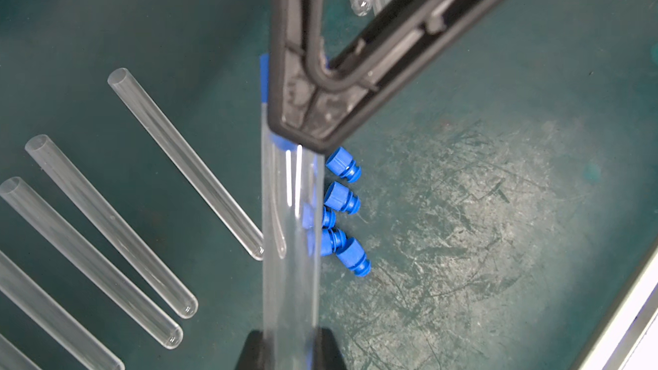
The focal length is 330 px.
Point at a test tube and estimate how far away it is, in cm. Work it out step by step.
Location: (41, 147)
Edges: (32, 138), (193, 314)
Apparent span = √((193 − 32)² + (314 − 138)²) = 239 px
True span ≈ 15.5 cm
Depth = focal length × true span ÷ apparent span = 330 × 15.5 ÷ 239 = 21.4 cm
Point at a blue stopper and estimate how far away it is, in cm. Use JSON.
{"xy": [341, 164], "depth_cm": 20.6}
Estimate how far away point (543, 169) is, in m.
0.213
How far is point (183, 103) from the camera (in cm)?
22.2
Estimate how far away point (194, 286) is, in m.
0.215
